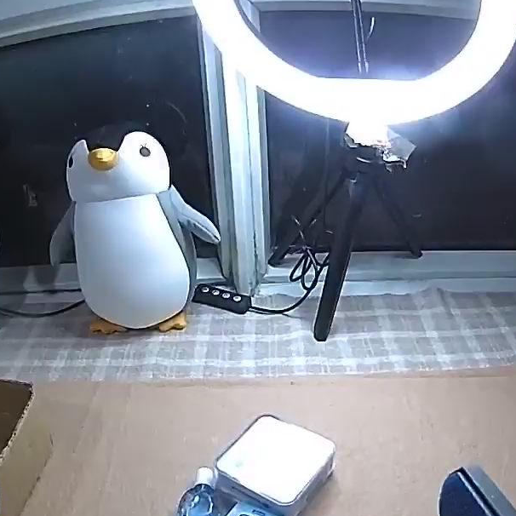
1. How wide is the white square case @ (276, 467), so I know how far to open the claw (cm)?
roughly 7.4 cm
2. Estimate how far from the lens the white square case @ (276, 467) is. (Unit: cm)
The depth is 36.1 cm.
